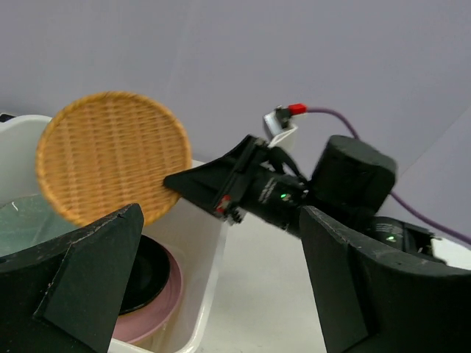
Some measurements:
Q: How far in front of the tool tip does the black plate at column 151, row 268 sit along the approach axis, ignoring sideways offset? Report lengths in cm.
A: 8.7cm
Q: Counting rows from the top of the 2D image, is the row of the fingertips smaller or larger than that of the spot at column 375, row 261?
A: smaller
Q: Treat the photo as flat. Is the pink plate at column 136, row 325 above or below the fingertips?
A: below
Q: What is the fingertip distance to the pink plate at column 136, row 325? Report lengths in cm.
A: 29.7cm
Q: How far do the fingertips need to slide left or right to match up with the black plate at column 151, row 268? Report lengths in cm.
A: left: 11.2cm
